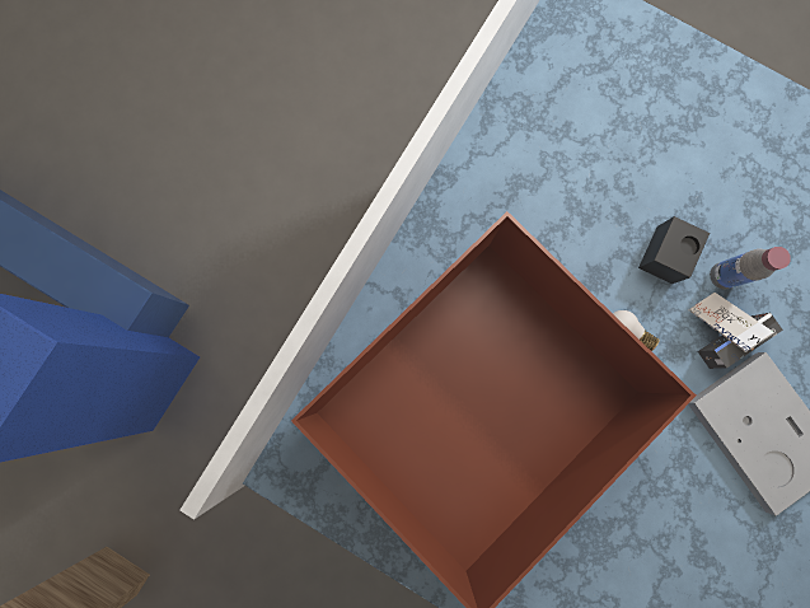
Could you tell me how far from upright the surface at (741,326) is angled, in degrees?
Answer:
50 degrees
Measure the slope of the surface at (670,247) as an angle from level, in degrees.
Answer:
0 degrees
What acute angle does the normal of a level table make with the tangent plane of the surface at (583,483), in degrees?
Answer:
0 degrees
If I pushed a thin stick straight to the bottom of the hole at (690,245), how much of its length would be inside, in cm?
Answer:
1 centimeter
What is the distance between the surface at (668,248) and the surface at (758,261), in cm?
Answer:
11 centimeters
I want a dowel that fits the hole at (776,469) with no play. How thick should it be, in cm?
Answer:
5 centimeters
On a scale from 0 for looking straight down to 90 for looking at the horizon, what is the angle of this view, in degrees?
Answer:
7 degrees
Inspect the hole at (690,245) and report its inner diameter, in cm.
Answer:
3 centimeters
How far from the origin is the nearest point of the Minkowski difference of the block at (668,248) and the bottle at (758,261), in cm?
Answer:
4 centimeters
